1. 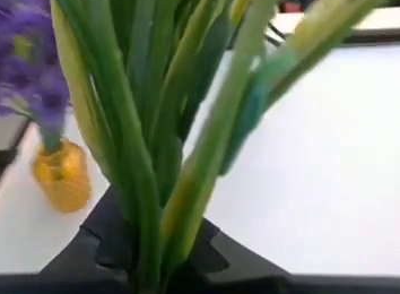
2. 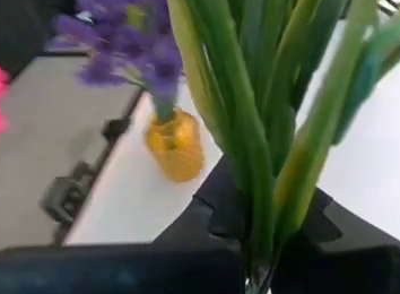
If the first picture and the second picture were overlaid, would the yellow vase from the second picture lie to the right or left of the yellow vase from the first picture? right
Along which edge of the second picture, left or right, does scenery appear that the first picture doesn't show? left
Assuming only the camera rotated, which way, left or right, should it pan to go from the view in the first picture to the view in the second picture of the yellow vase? left
